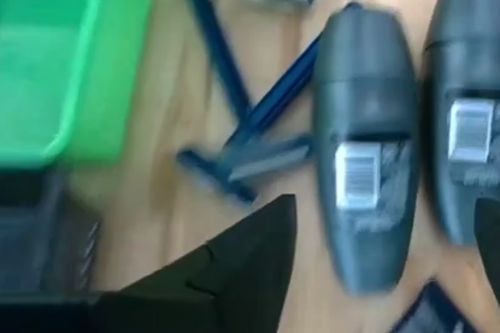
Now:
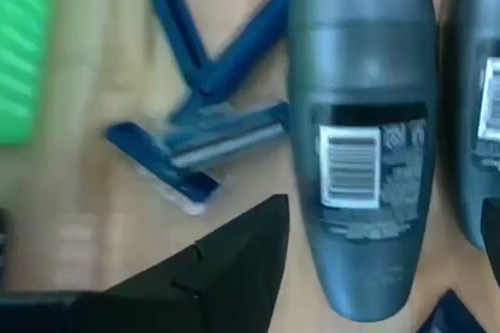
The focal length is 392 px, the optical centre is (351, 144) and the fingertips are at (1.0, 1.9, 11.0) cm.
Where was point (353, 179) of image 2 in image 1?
[359, 187]
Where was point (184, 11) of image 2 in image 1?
[236, 69]
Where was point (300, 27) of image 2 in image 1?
[322, 80]
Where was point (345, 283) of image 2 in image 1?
[353, 266]
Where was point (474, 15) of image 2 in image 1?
[443, 72]
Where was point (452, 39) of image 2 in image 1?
[429, 89]
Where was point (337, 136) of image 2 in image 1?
[349, 157]
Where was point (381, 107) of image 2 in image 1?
[379, 136]
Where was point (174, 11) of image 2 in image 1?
[229, 69]
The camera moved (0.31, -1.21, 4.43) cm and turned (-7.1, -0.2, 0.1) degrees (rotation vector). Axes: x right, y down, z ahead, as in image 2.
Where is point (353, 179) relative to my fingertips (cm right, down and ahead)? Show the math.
In image 1: (359, 187)
Lens distortion: small
With the camera's turn undone = (359, 187) rotated by (7.1, 0.2, -0.1) degrees = (360, 138)
Shift in y = 138 - 179 = -41 px
Pixels from centre = 138 - 144 = -6 px
Depth = (focal length × move down - pixels from centre × move ahead) / shift = (392 × (-1.21) - (-6) × 4.43) / (-41) = (-474.32 - (-26.58)) / (-41) = -447.74 / (-41) = 10.9 cm
Right of the camera = (x - centre x) × depth / focal length = (353 - 351) × 10.9 / 392 = 0.1 cm
Down from the camera = (y - centre y) × depth / focal length = (179 - 144) × 10.9 / 392 = 1.0 cm
Offset = (right, down, depth) - fingertips = (0.1, 1.0, 10.9) - (1.0, 1.9, 11.0) = (-0.9, -0.9, -0.1) cm
Between the fingers? yes
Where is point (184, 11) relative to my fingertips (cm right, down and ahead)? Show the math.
In image 1: (236, 69)
Lens distortion: small
With the camera's turn undone = (236, 69) rotated by (7.1, 0.2, -0.1) degrees = (234, 17)
Shift in x = 234 - 184 = 50 px
Pixels from centre = 234 - 351 = -117 px
Depth = (focal length × move right - pixels from centre × move ahead) / shift = (392 × 0.31 - (-117) × 4.43) / 50 = (121.52 - (-518.31)) / 50 = 639.83 / 50 = 12.8 cm
Right of the camera = (x - centre x) × depth / focal length = (184 - 351) × 12.8 / 392 = -5.5 cm
Down from the camera = (y - centre y) × depth / focal length = (11 - 144) × 12.8 / 392 = -4.3 cm
Offset = (right, down, depth) - fingertips = (-5.5, -4.3, 12.8) - (1.0, 1.9, 11.0) = (-6.5, -6.2, 1.8) cm
Between the fingers? no
